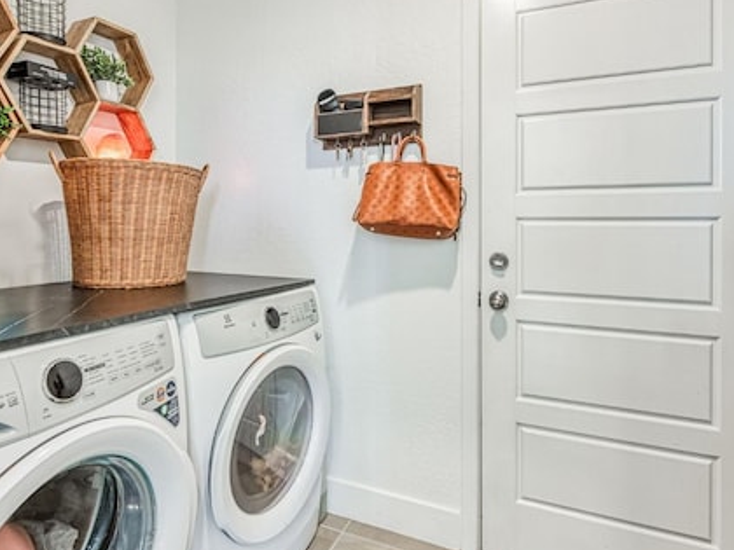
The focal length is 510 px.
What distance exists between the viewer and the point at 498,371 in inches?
72.9

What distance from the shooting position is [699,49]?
1584mm

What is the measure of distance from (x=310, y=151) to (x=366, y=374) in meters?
0.91

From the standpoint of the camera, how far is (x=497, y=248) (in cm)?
182

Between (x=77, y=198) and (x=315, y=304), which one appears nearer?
(x=77, y=198)

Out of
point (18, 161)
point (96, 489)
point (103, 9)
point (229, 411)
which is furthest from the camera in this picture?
point (103, 9)

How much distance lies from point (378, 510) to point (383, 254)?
0.98 meters

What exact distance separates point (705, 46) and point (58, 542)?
2.08m

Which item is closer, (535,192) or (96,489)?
(96,489)

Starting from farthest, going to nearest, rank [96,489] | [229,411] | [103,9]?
[103,9] → [229,411] → [96,489]

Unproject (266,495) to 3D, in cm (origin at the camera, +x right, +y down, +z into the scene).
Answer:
(-32, 68, 160)

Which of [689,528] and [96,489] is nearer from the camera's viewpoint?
[96,489]

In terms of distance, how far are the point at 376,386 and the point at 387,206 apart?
0.71 meters

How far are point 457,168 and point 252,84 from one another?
0.97 meters

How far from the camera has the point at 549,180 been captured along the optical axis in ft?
5.74

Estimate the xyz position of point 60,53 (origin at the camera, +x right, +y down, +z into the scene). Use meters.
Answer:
(-1.08, -0.78, 1.66)

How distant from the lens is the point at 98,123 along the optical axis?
1.91 metres

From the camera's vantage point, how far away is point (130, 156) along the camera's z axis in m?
1.89

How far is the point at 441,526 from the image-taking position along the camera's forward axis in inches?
76.2

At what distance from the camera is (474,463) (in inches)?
74.6

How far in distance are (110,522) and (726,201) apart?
1818 millimetres

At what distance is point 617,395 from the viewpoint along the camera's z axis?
1731 mm

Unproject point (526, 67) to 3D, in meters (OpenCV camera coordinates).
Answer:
(0.52, -0.69, 1.74)
